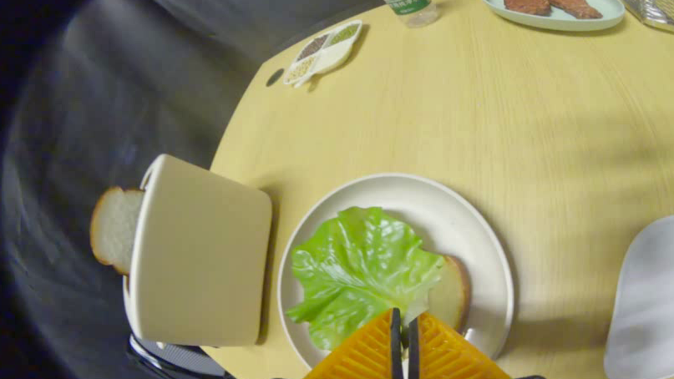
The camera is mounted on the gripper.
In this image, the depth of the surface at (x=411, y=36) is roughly 338 mm.
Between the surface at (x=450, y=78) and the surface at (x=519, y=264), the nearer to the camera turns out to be the surface at (x=519, y=264).
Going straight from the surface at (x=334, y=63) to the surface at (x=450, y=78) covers 211 mm.
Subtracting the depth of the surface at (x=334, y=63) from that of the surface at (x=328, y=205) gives -142 mm.
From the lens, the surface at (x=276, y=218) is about 364 mm away.
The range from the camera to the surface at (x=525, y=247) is 158 mm.
